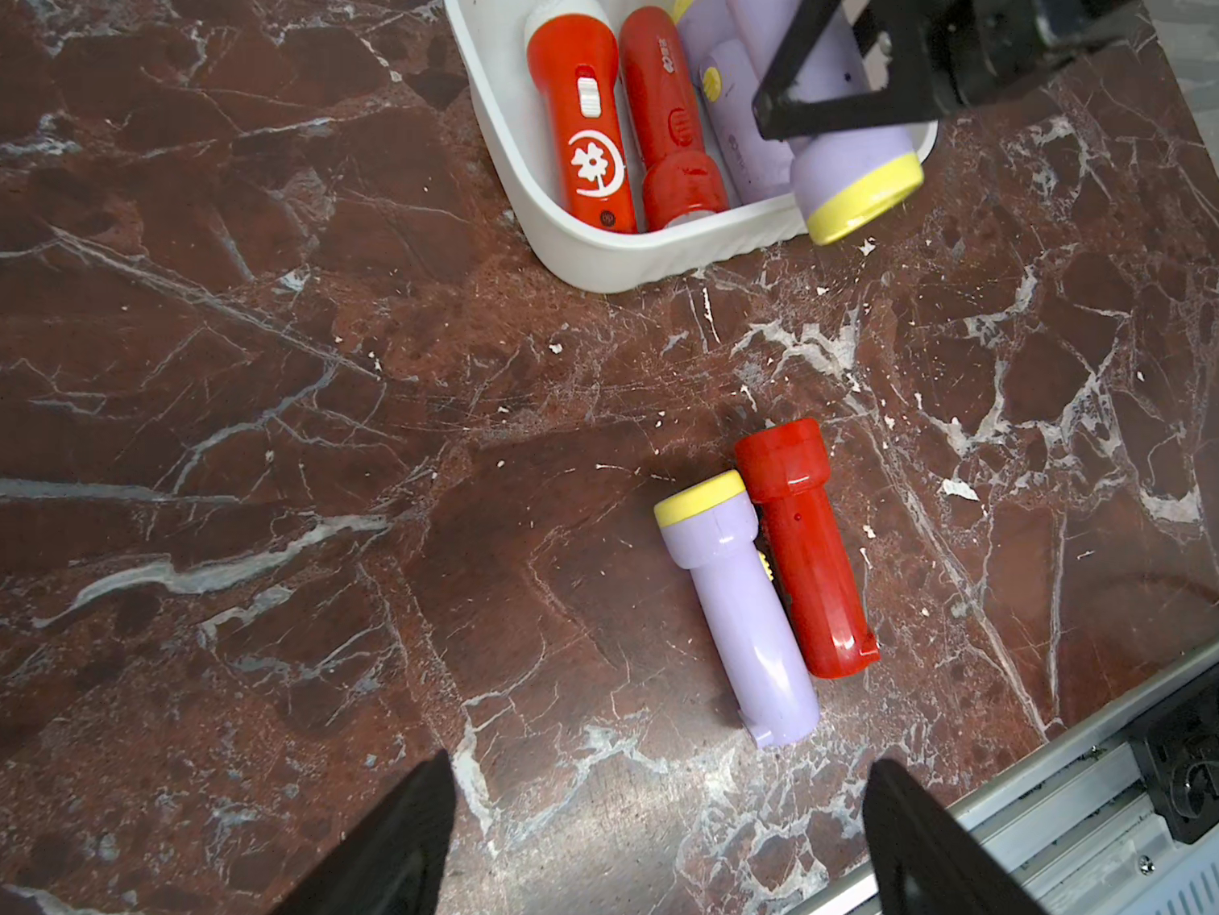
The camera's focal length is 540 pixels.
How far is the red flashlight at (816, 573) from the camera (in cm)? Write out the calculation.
Real size ≈ 12.0 cm
Edge pixels: (772, 428), (847, 674)
Apparent size = √((847 - 772)² + (674 - 428)²) = 257 px
Depth = focal length · real size / apparent size = 540 · 12.0 / 257 = 25.2 cm
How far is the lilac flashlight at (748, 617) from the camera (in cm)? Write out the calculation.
Real size ≈ 11.9 cm
Edge pixels: (693, 487), (800, 739)
Apparent size = √((800 - 693)² + (739 - 487)²) = 274 px
Depth = focal length · real size / apparent size = 540 · 11.9 / 274 = 23.5 cm
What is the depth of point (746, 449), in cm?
27.7
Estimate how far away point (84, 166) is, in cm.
23.9
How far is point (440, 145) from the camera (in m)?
0.287
